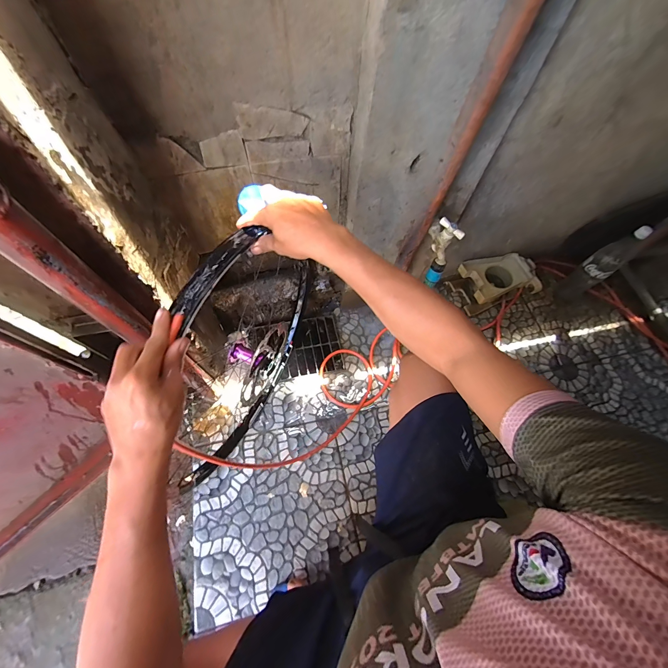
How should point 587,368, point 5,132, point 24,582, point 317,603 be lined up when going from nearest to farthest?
point 5,132 < point 317,603 < point 24,582 < point 587,368

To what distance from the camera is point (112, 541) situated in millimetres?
282

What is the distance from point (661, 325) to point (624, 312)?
12.3 cm

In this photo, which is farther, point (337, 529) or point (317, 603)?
point (337, 529)

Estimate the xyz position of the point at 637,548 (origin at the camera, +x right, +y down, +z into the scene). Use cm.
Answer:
(17.9, 12.7, 17.6)

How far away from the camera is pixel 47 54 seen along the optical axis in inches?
14.10

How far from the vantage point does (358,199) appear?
656 millimetres

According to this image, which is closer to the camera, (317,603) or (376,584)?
(376,584)

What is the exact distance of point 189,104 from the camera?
491 millimetres

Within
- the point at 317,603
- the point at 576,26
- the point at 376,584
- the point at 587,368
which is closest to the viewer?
the point at 376,584

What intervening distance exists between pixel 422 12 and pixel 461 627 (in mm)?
666

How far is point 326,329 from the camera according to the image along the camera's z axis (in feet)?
3.384

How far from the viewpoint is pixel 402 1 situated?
38.4 centimetres

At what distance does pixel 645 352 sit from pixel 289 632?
4.389ft

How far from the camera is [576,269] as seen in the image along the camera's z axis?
44.68 inches

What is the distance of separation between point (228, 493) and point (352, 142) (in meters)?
0.895

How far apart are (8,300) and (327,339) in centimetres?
73.8

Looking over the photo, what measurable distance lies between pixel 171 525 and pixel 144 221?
742 millimetres

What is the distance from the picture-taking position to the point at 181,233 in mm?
673

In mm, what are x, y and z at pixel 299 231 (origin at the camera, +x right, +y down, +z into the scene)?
(-46, -135, 391)

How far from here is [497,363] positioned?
34.0 cm

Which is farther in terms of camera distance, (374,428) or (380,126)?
(374,428)

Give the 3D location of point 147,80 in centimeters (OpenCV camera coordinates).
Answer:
(-28.1, -38.1, 44.9)
